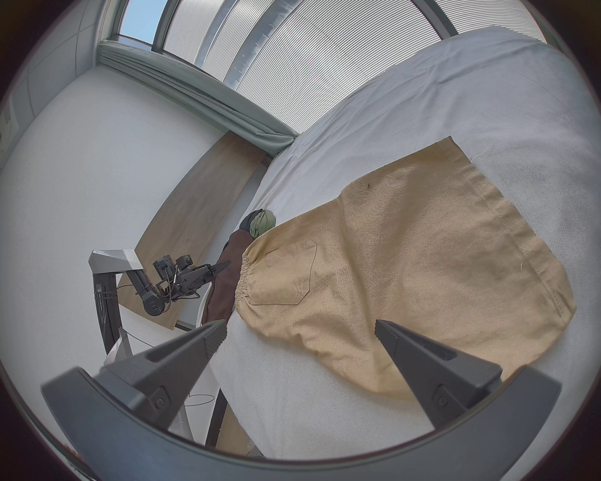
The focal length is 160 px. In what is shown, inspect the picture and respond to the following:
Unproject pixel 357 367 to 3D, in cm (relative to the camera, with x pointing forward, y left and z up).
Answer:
(13.5, -5.9, -12.9)

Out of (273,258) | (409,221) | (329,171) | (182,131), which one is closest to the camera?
(409,221)

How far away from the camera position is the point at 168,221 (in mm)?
809

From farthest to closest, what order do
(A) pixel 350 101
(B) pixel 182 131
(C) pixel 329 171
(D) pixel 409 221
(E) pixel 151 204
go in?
(B) pixel 182 131
(E) pixel 151 204
(A) pixel 350 101
(C) pixel 329 171
(D) pixel 409 221

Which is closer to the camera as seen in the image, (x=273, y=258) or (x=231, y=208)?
(x=273, y=258)

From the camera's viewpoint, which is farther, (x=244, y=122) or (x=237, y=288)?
(x=244, y=122)

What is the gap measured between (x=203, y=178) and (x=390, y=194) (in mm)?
1182

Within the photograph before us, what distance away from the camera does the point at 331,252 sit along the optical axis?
0.247m

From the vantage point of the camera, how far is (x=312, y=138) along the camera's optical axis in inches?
30.58

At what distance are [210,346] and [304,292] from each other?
0.575 ft

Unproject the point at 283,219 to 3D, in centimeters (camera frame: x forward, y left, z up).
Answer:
(48.1, 4.7, 6.6)

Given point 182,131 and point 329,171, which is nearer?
point 329,171

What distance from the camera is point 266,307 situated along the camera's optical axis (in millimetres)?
272

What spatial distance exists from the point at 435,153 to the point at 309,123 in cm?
124.7

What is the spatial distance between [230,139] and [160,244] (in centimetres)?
98.4

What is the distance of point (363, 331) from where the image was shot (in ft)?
0.514

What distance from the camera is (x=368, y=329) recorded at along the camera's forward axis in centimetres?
15.4

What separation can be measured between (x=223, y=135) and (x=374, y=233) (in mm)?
1501

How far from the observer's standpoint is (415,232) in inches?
6.34

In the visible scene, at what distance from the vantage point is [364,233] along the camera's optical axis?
0.196 meters

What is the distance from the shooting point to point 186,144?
95.3cm

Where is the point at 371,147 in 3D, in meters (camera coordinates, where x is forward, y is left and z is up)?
(0.306, -0.158, 0.203)

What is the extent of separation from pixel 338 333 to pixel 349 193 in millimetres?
191
